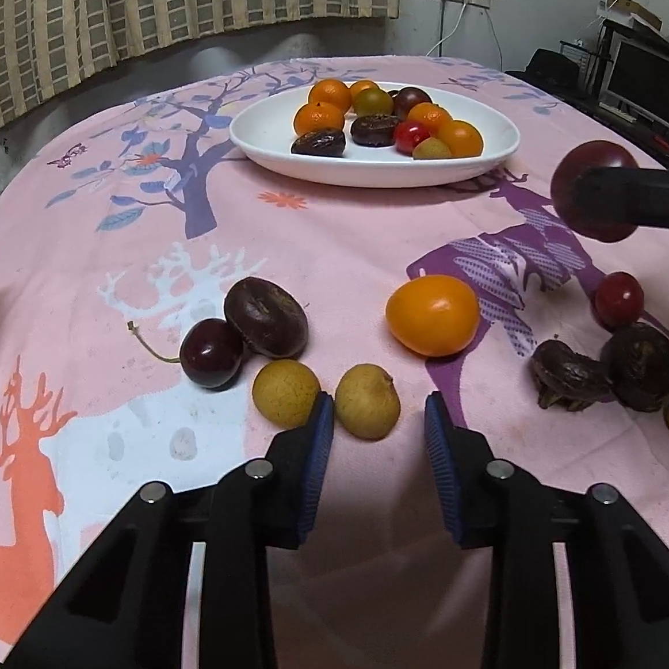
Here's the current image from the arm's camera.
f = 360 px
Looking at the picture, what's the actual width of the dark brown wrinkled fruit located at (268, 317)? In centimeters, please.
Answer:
Probably around 3.9 centimeters.
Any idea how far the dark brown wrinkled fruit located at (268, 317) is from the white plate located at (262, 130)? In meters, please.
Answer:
Somewhere around 0.238 meters.
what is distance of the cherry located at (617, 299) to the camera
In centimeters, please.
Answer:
Around 15.6 centimeters.
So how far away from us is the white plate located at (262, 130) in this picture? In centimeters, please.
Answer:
About 28.3 centimeters from the camera.
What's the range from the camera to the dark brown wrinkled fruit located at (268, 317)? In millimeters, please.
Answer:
131 millimeters or so.
